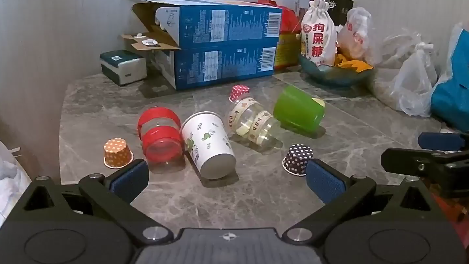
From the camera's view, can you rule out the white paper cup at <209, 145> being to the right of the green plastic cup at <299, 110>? yes
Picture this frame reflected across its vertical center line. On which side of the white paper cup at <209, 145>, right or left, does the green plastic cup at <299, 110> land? left
